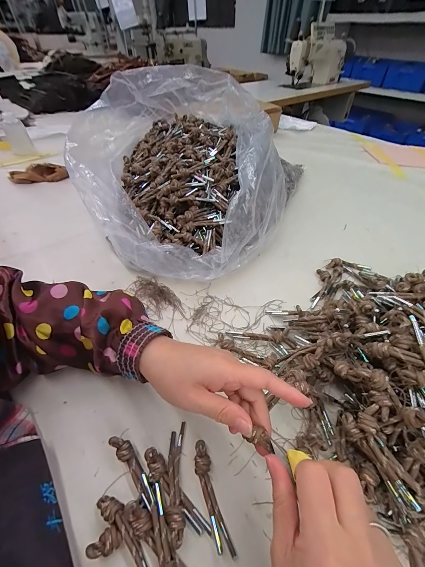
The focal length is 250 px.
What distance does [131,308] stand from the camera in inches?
10.39

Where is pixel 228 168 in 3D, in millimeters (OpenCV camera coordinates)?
(31, -218, 480)

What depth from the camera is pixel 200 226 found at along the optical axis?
444 millimetres

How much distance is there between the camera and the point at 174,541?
208 millimetres

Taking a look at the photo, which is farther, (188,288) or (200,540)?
(188,288)

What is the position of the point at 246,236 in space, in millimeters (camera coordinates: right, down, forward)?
(56, -76, 415)

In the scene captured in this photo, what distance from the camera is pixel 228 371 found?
0.209m

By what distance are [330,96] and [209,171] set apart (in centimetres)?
184.3

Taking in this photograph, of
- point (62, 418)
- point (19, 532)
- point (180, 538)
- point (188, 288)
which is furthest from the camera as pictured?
point (188, 288)

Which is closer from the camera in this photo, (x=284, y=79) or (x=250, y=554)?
(x=250, y=554)

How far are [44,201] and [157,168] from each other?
0.414 m

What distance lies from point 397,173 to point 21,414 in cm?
97.6

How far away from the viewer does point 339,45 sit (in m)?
1.642

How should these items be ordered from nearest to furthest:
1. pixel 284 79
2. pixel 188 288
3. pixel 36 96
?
pixel 188 288
pixel 36 96
pixel 284 79

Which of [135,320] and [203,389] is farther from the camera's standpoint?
[135,320]

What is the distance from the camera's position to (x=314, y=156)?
81.3 cm

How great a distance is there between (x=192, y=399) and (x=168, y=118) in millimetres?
753

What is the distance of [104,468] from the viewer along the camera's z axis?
25.3cm

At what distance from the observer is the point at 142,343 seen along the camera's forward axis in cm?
23.2

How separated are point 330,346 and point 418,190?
0.620 meters

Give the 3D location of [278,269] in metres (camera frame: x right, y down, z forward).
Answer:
(0.124, -0.027, 0.479)

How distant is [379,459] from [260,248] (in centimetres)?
32.8

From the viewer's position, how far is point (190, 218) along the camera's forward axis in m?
0.436
